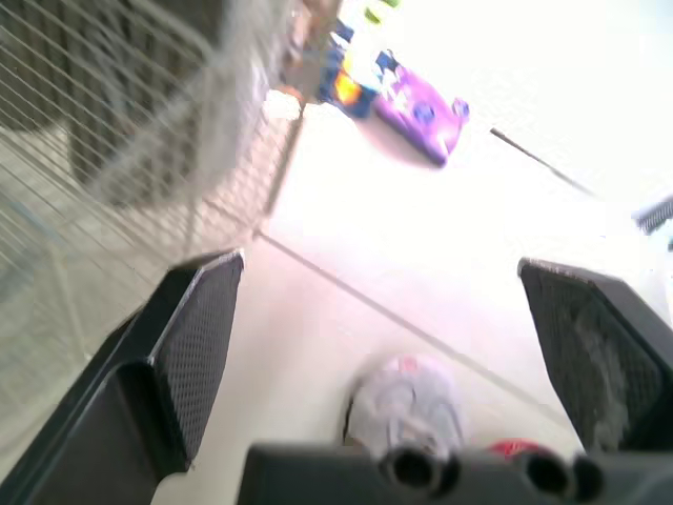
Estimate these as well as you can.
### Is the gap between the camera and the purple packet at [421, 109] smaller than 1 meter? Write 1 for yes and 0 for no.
1

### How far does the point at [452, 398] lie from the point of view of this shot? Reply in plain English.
Maybe 0.318 meters.

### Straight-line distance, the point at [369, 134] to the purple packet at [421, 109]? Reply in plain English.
About 0.072 meters.

